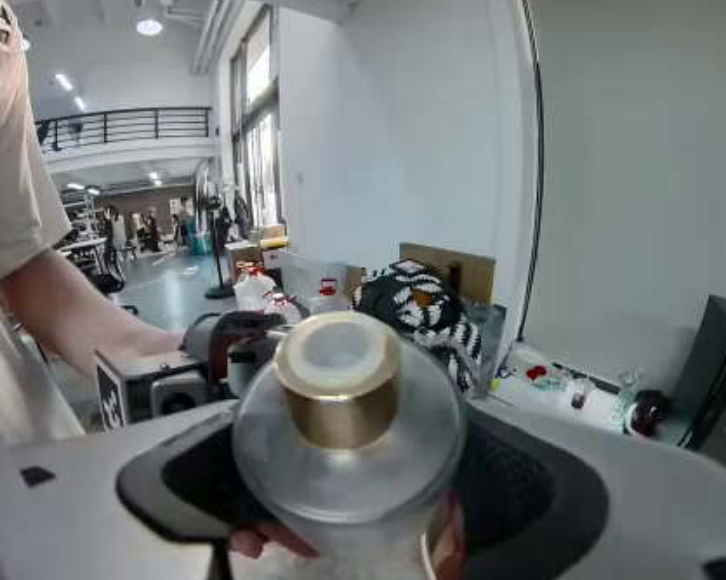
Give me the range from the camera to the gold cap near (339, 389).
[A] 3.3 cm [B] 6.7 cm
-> B
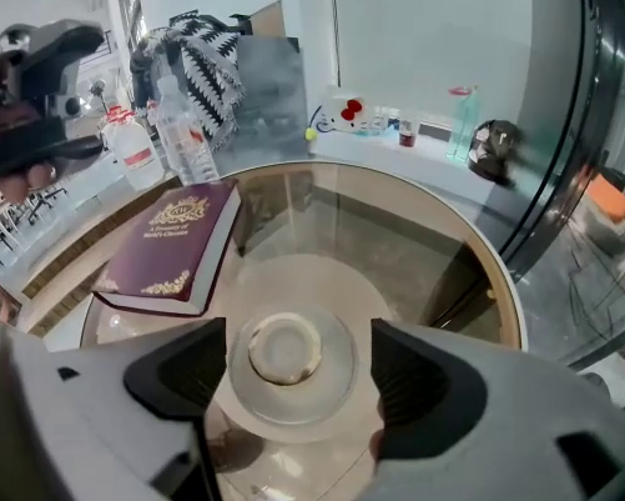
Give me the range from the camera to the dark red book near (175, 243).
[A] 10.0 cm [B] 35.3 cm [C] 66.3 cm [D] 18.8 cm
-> D
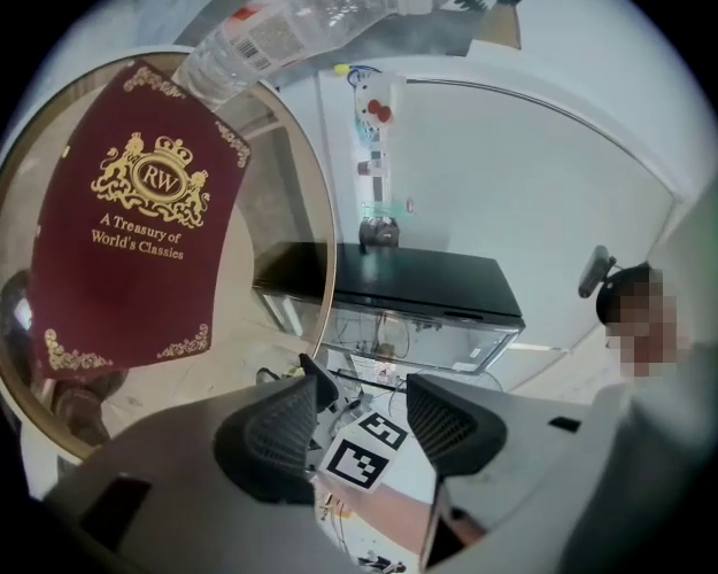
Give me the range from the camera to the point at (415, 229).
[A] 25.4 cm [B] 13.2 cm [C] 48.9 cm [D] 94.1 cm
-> D
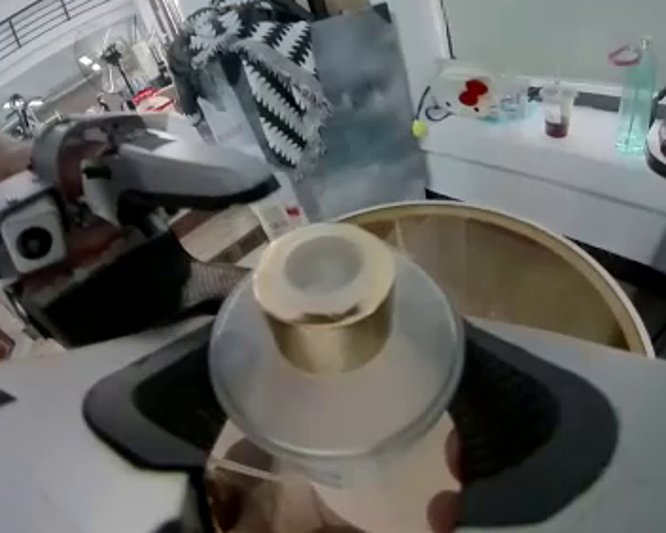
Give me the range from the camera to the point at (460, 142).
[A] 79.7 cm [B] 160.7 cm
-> A
